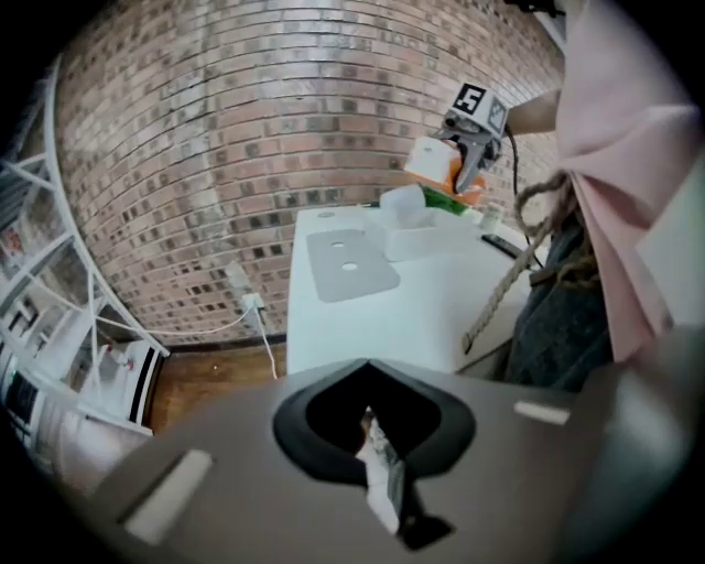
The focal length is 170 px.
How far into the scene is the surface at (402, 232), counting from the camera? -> roughly 252 millimetres
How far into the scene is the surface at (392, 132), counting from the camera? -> roughly 460 millimetres
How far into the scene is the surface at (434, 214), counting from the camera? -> roughly 392 millimetres
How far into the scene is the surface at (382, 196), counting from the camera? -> roughly 431 millimetres
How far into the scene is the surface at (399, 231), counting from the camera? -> roughly 250 millimetres
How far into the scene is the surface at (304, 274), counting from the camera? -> roughly 249 millimetres
